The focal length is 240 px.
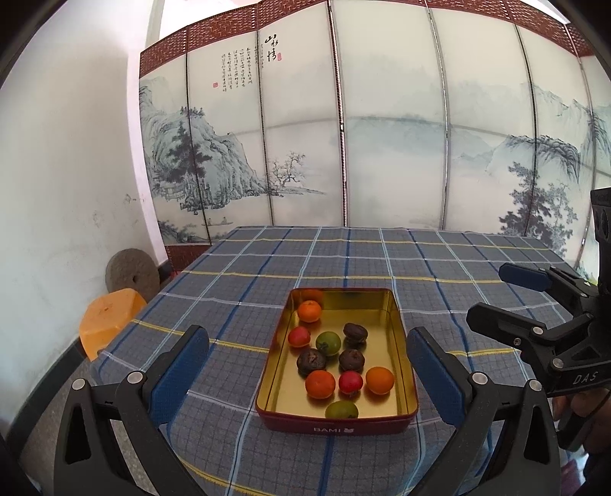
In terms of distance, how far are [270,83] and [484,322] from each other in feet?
4.466

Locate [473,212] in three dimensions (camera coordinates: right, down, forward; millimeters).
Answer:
(816, -223, 918)

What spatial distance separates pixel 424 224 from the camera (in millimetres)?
1045

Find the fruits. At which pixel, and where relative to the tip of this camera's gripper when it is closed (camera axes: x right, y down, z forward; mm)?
(320, 384), offset (17, 116, 121)

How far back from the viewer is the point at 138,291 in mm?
1379

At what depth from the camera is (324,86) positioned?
87.1 cm

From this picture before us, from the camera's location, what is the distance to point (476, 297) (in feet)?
1.301

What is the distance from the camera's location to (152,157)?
1.321 meters

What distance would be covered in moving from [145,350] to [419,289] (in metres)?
0.552

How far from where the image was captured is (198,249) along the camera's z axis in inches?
63.87

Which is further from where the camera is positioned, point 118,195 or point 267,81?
point 118,195

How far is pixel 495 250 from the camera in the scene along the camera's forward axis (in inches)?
22.62

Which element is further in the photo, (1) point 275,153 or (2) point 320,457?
(1) point 275,153

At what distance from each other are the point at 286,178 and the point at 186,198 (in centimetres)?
75.4

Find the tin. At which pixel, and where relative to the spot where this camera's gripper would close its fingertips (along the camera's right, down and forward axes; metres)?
(336, 422), offset (0.030, 0.127, 0.058)

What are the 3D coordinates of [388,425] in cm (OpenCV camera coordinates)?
(8.6, 17.5, 18.7)

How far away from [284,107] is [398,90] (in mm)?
576

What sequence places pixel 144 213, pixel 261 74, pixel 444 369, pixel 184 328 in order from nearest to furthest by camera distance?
pixel 444 369, pixel 184 328, pixel 261 74, pixel 144 213

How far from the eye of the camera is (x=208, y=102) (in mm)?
1107
